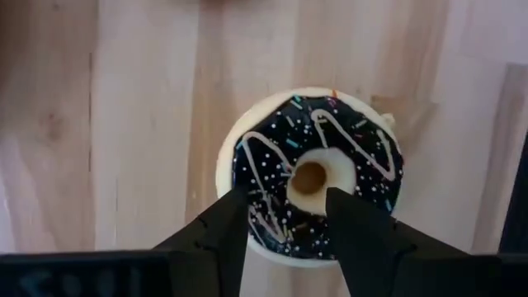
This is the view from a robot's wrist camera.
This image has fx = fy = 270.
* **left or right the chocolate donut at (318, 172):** Right
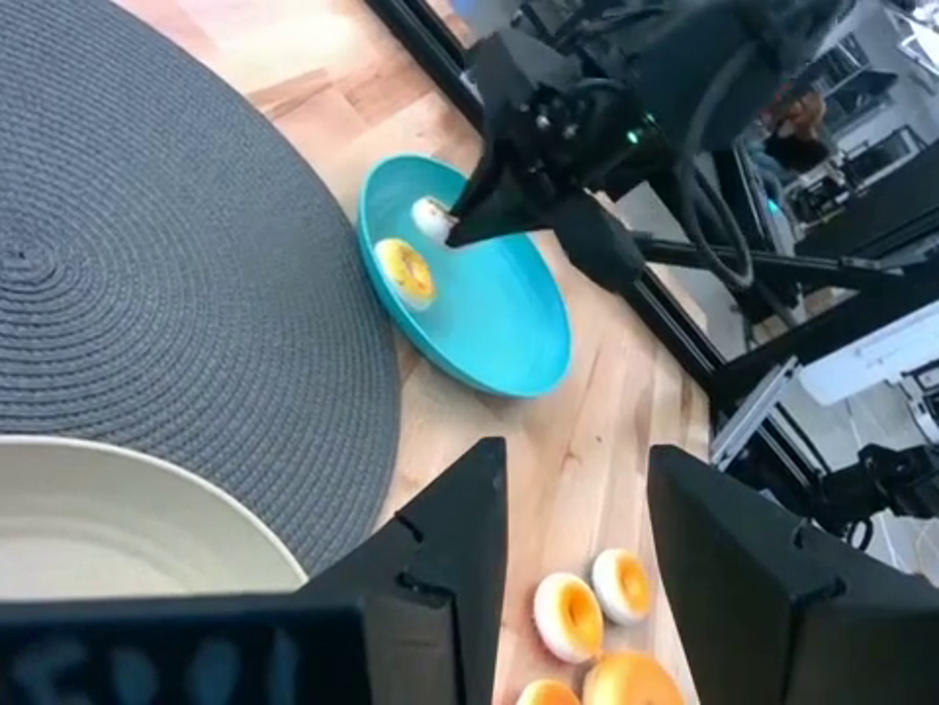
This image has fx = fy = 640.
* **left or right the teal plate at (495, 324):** Left
